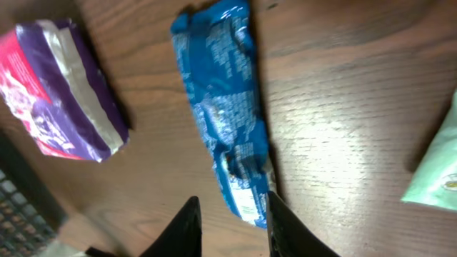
(1) Left/right offset of the blue packet at x=225, y=107 with respect to the end effector?
Solution: Left by 0.1 cm
(2) How far laterally do the gripper fingers have to travel to be aligned with the green pack at x=435, y=178?
Solution: Right by 12.4 cm
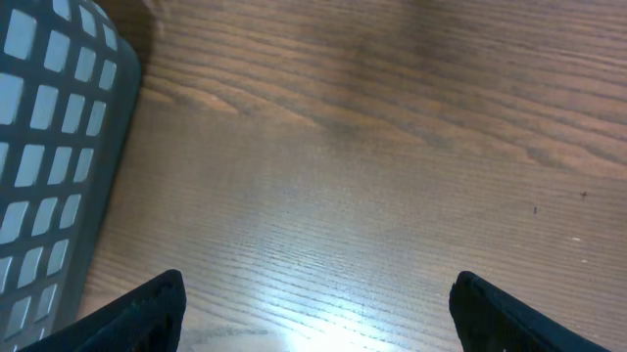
(3) Left/right offset of the grey lattice basket at x=49, y=147 with respect to the end effector?
Solution: Left by 17.1 cm
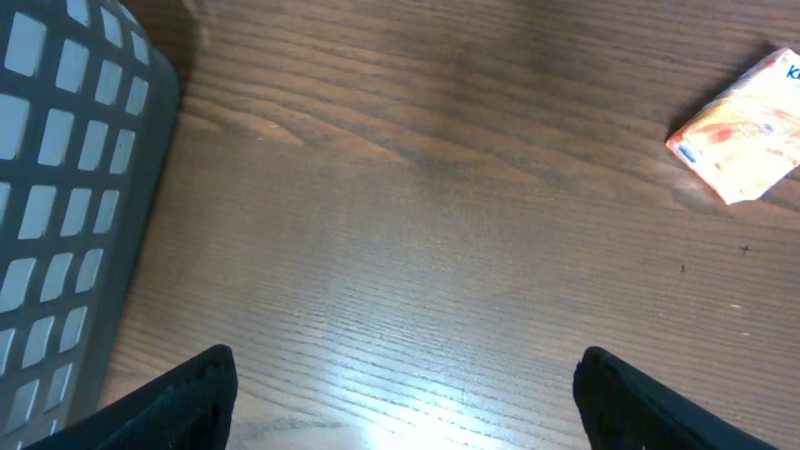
(4) Left/right offset of the small orange box at x=744, y=125 with respect to the end effector?
Solution: Right by 19.2 cm
